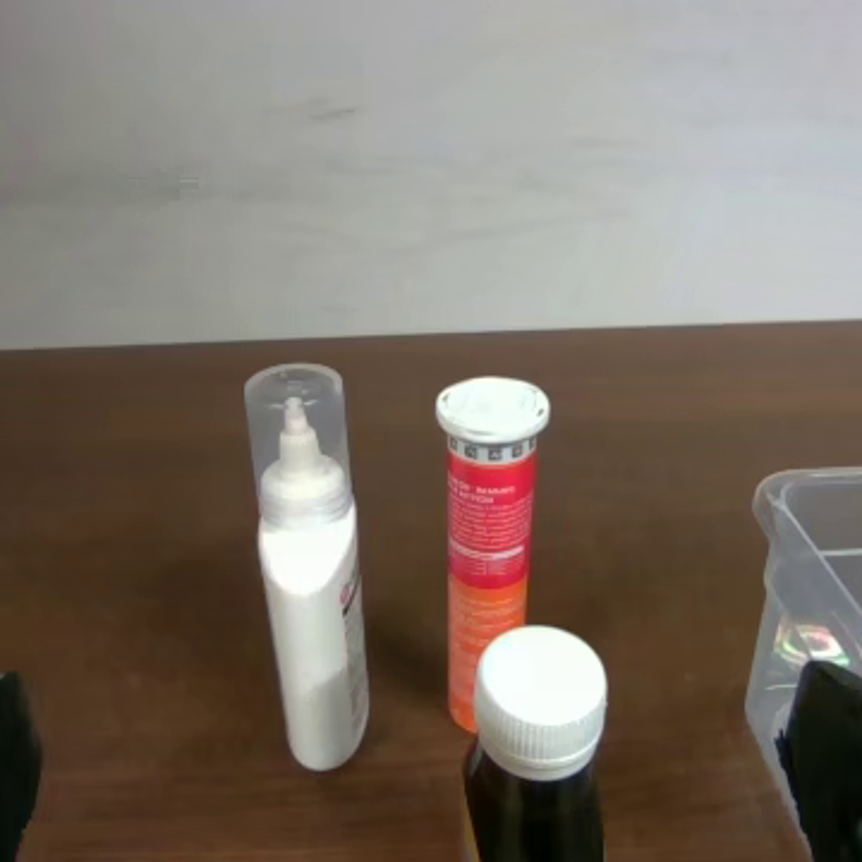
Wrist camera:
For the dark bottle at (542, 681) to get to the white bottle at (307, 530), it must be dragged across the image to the left.
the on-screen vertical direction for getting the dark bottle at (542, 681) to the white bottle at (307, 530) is up
